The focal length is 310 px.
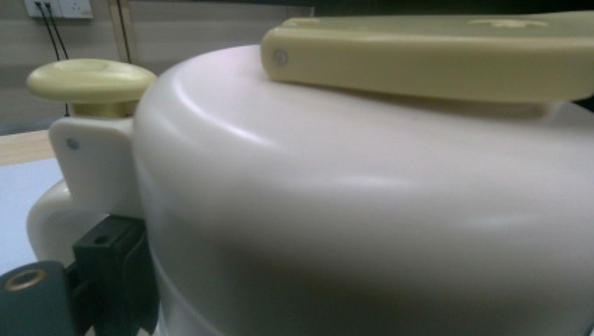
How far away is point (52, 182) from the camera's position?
0.22 meters

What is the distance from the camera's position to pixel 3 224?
0.19 metres

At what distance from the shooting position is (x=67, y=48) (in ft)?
3.47

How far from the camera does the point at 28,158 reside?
10.88 inches

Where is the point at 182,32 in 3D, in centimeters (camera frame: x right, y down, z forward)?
(-47.9, -56.7, 126.5)

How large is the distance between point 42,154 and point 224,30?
48.16 inches

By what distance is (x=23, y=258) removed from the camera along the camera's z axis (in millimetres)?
170

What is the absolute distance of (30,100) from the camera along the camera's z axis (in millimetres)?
1065

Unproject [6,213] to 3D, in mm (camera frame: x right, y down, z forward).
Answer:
(-187, 29, 194)

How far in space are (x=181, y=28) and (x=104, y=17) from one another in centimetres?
27.5

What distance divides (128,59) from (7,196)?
3.887ft

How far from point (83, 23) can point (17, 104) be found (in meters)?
0.36

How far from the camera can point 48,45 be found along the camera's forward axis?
1.02 meters

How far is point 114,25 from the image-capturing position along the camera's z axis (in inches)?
43.80

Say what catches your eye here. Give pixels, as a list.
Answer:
- small yellow knob [91, 77]
- pale yellow handle [434, 52]
